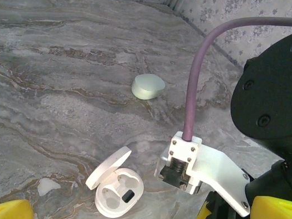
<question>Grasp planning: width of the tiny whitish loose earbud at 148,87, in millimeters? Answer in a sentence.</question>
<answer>The true width of the tiny whitish loose earbud at 148,87 is 54 mm.</answer>
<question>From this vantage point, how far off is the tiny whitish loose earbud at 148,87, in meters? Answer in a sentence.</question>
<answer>The estimated depth of the tiny whitish loose earbud at 148,87 from the camera is 0.354 m.</answer>
